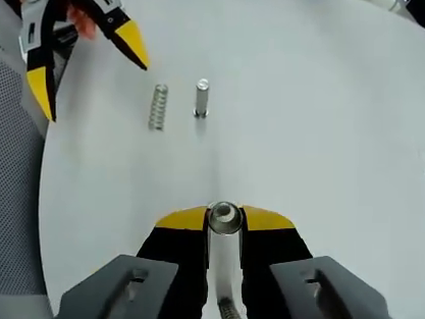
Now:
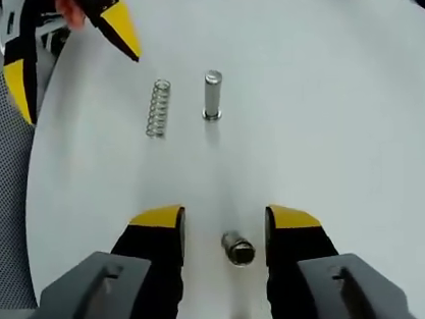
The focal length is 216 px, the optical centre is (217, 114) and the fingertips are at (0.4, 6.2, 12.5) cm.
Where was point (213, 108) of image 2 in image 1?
[202, 108]
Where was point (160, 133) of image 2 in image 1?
[159, 127]
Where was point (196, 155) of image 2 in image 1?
[188, 145]
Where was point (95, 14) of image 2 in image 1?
[109, 30]
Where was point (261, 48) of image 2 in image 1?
[245, 59]
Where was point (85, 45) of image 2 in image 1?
[93, 51]
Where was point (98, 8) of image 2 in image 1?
[111, 24]
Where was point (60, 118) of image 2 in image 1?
[73, 116]
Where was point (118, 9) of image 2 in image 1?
[130, 26]
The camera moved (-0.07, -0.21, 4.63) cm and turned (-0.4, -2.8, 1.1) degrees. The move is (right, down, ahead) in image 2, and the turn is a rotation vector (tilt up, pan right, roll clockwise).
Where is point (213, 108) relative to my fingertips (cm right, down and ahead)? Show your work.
Match in image 1: (202, 108)
Lens distortion: small
With the camera's turn undone = (202, 108) rotated by (0.4, 2.8, -1.1) degrees = (212, 107)
Disparity in x = 212 − 213 = -1 px, too small to triangulate
Depth ≈ 17.8 cm
Right of the camera = (x − centre x) × depth ÷ focal length = (213 − 217) × 17.8 ÷ 216 = -0.3 cm
Down from the camera = (y − centre y) × depth ÷ focal length = (108 − 114) × 17.8 ÷ 216 = -0.5 cm
Offset = (right, down, depth) − fingertips = (-0.3, -0.5, 17.8) − (0.4, 6.2, 12.5) = (-0.7, -6.7, 5.3) cm
If I closed now, would that point be between the fingertips? no
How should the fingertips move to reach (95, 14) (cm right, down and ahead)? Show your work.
Match in image 1: (109, 30)
Lens distortion: too large to triangulate
Depth ≈ 14.1 cm
Right of the camera ≈ -9.9 cm
Down from the camera ≈ -8.0 cm
Offset = (right, down, depth) − fingertips = (-9.9, -8.0, 14.1) − (0.4, 6.2, 12.5) = (-10.3, -14.2, 1.6) cm
If I closed now, would that point be between the fingertips? no
